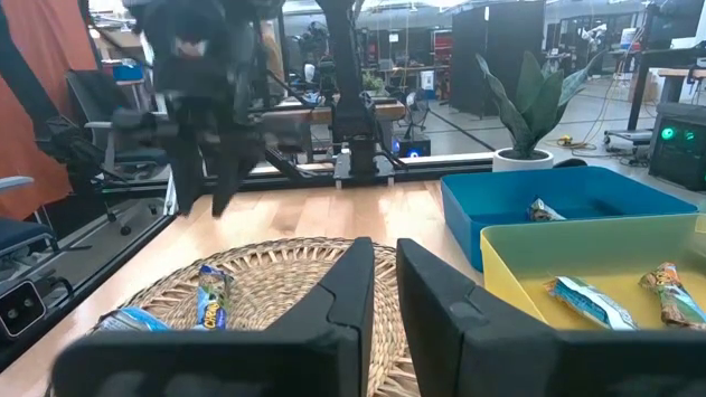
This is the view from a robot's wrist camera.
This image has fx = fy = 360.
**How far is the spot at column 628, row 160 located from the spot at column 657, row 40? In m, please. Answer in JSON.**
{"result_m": 1.207}

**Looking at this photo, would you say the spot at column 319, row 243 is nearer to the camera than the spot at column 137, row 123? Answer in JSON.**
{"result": false}

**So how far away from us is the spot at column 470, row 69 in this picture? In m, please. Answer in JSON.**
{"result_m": 4.772}

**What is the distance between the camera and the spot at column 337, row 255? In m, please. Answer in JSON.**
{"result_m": 0.485}

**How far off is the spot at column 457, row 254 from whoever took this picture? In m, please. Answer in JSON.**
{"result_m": 0.477}

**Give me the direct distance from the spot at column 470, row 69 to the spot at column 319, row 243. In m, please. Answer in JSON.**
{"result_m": 4.893}

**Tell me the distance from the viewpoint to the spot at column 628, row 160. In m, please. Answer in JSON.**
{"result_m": 3.480}

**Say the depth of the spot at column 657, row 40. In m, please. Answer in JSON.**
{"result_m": 3.456}

